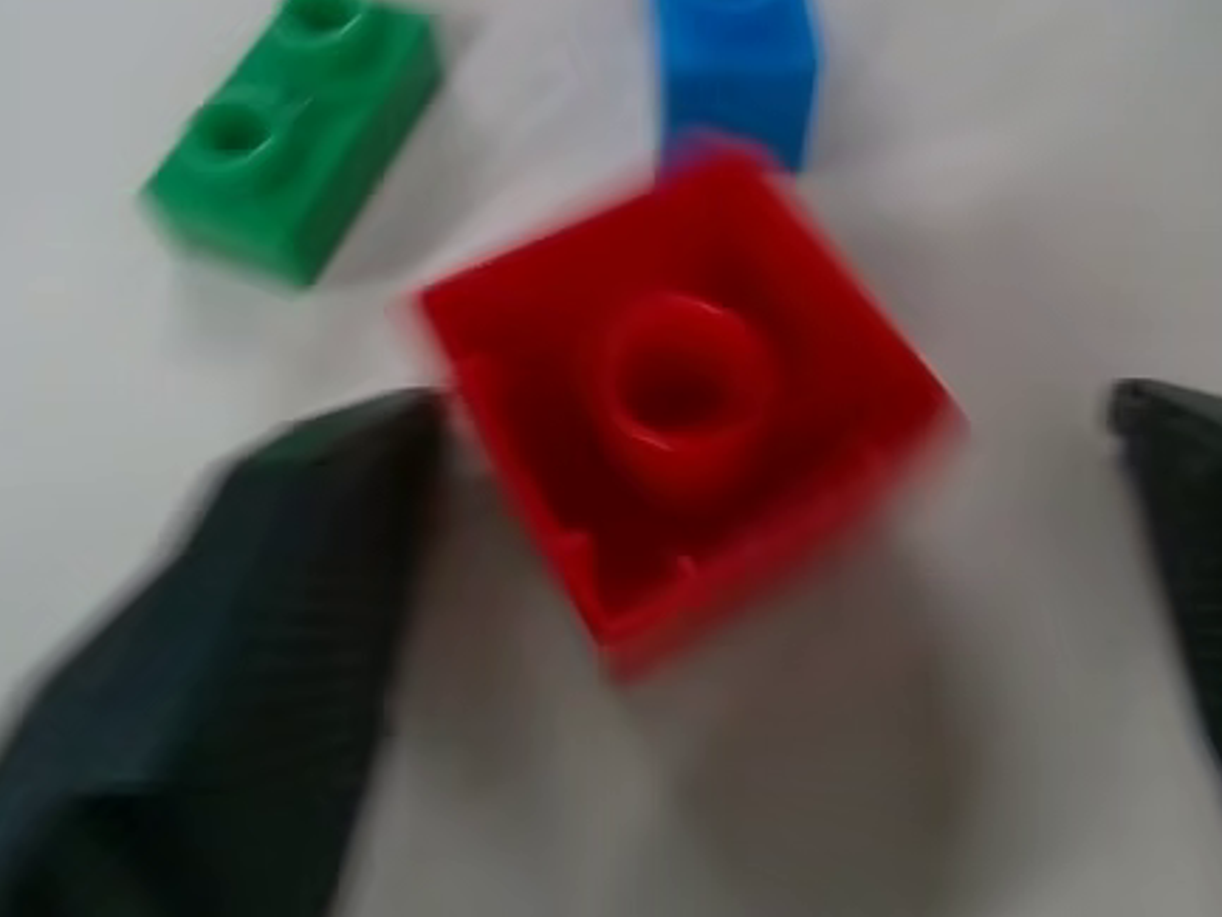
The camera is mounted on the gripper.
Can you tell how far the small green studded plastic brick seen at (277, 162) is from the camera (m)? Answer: The depth is 0.108 meters.
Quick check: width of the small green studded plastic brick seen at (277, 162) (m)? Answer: Maybe 0.018 meters.
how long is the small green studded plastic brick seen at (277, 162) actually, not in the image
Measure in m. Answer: It's 0.031 meters long.
